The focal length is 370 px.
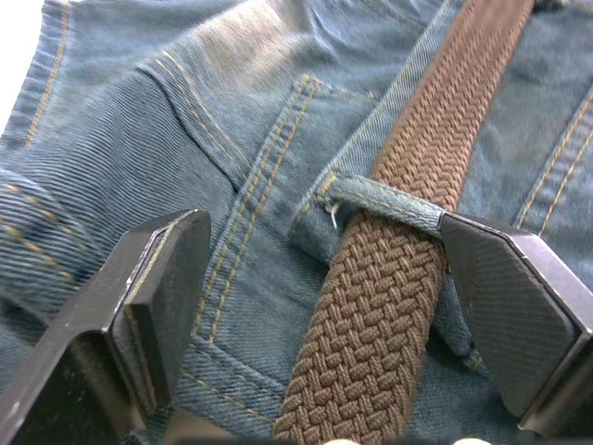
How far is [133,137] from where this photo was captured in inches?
4.25

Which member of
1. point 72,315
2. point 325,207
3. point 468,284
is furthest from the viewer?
point 325,207

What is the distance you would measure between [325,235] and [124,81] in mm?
78

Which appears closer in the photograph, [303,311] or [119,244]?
[119,244]

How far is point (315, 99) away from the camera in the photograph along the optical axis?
0.15m

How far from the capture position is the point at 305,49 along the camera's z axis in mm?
171

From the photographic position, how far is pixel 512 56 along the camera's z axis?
0.17m

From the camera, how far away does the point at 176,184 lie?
0.12 metres

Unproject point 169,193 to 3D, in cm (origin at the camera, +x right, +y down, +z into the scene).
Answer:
(-3.9, -0.9, 11.2)

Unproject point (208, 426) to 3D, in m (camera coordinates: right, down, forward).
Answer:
(-0.021, 0.050, 0.088)

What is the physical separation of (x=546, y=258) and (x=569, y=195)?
7.5 centimetres

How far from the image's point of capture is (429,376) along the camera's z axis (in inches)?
3.84

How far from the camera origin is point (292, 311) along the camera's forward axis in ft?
0.35

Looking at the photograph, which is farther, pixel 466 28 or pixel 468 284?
pixel 466 28

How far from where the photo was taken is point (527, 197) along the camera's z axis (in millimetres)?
126

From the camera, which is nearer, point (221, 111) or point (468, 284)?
point (468, 284)

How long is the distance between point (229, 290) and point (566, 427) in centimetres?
8.0

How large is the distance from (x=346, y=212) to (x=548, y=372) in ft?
0.21

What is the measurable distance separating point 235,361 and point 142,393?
32 mm

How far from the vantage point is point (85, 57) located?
18.1 centimetres

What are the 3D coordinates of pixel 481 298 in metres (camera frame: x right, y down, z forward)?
(0.041, 0.017, 0.080)

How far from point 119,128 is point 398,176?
8.4cm

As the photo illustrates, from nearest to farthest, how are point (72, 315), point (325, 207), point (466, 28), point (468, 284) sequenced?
1. point (72, 315)
2. point (468, 284)
3. point (325, 207)
4. point (466, 28)
